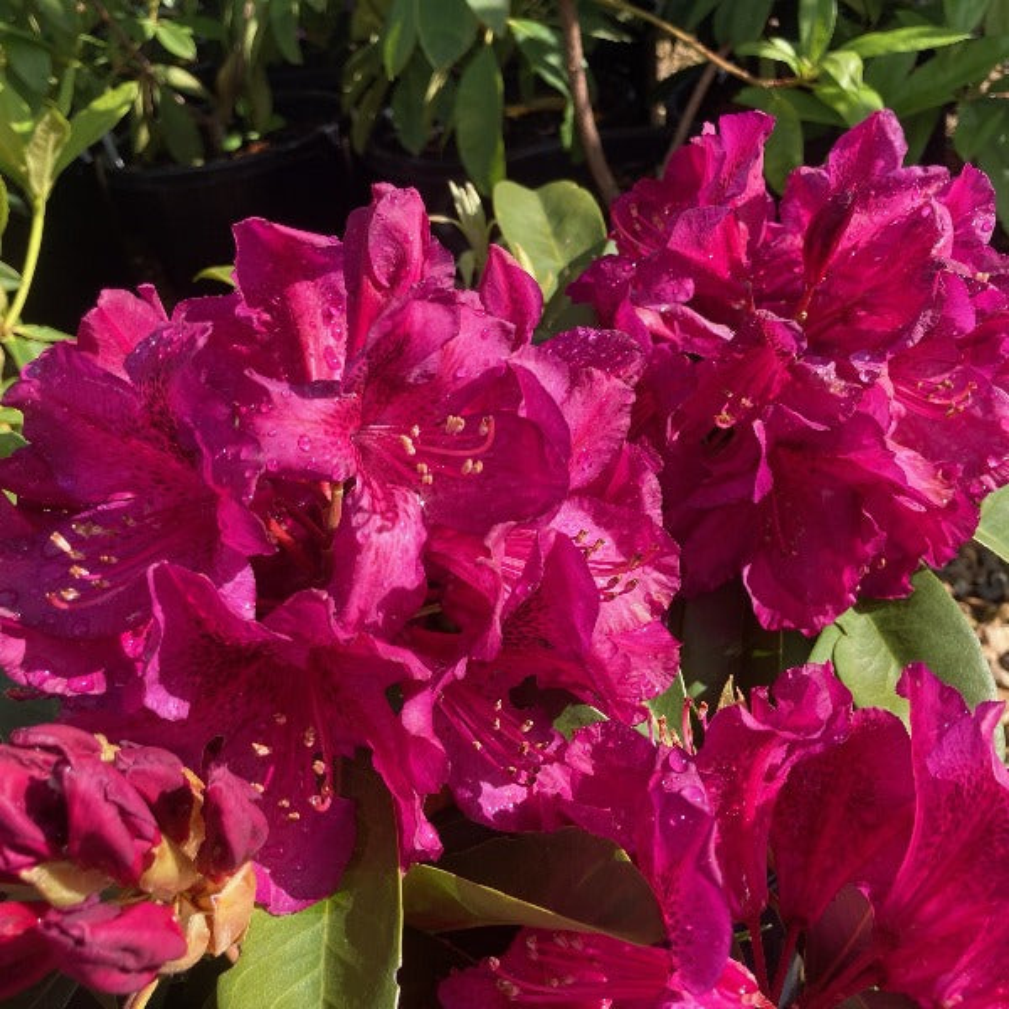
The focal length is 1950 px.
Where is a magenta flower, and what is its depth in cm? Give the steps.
Position in the image: (283, 723)
Endpoints: (152, 592), (434, 855)
Span in the image = sqrt((434 - 152)**2 + (855 - 592)**2) = 386 px
Actual span ~ 8.9 cm
Depth = focal length * actual span / span in the image = 1950 * 8.9 / 386 = 45.0 cm
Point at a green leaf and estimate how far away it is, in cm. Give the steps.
Position in the image: (535, 888)
Endpoints: (404, 885), (653, 895)
Span in the image = sqrt((653 - 404)**2 + (895 - 885)**2) = 249 px
Actual span ~ 5.8 cm
Depth = focal length * actual span / span in the image = 1950 * 5.8 / 249 = 45.4 cm
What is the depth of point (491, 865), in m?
0.476
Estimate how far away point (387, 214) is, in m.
0.441
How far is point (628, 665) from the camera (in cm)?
46.7
